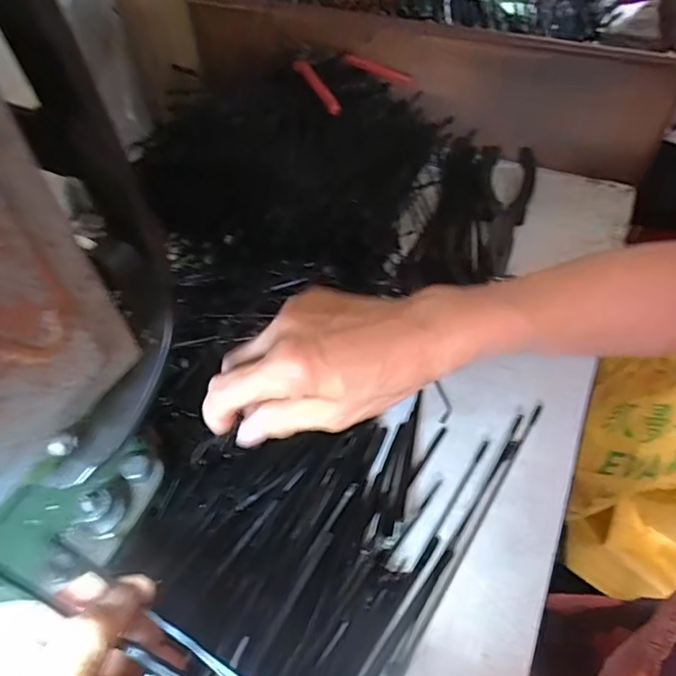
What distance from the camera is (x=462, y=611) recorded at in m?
0.275

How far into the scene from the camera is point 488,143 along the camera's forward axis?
21.55 inches

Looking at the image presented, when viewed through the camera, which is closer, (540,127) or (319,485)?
(319,485)

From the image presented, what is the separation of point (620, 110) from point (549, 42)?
0.091 metres

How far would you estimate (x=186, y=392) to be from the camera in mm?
359

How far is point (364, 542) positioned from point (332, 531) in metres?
0.020

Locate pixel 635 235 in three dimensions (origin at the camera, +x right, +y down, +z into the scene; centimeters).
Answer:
(51.1, -17.6, 87.4)

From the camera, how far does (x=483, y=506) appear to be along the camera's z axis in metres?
0.311

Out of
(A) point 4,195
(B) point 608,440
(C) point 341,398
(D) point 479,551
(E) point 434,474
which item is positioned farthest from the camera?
(B) point 608,440

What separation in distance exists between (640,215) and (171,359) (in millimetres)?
816

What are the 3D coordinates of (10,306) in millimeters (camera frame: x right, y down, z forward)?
(-94, -9, 146)

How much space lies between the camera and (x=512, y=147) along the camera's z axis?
1.771 feet

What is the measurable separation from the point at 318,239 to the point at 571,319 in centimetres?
22.8

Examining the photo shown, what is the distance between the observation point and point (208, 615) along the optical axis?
0.268 m

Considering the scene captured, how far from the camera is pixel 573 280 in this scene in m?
0.271

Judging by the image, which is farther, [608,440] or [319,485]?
[608,440]

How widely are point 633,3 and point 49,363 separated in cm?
93.2

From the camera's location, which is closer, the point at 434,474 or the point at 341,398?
the point at 341,398

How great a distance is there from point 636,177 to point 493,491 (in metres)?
0.398

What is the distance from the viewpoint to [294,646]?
0.258 meters

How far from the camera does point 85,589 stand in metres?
0.229

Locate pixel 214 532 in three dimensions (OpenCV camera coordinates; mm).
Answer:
(-72, 114, 297)

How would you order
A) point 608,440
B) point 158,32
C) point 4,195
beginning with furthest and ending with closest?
point 608,440 → point 158,32 → point 4,195
